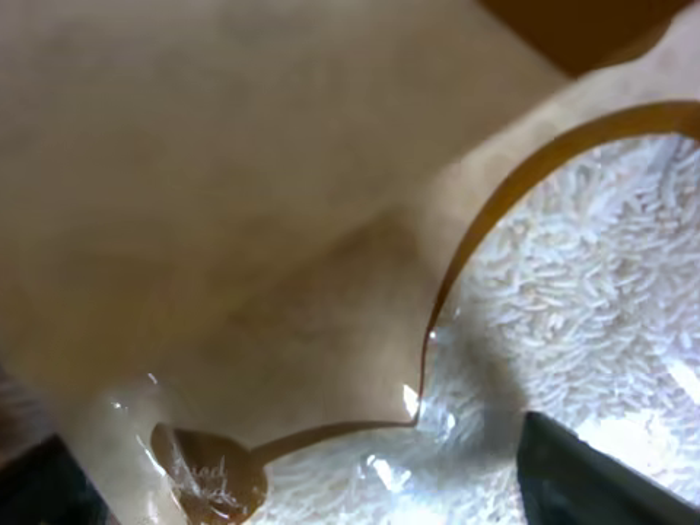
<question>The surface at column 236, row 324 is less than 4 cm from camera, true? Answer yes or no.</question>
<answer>No</answer>
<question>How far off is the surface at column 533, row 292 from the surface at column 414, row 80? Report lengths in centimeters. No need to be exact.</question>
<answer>4 cm</answer>
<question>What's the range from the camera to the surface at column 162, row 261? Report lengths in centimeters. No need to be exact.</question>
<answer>7 cm</answer>
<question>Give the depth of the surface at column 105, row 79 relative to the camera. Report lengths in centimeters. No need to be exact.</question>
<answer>7 cm</answer>
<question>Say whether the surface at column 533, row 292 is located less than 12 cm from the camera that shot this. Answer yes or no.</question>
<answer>Yes</answer>
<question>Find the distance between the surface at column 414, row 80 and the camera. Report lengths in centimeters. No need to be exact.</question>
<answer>7 cm</answer>
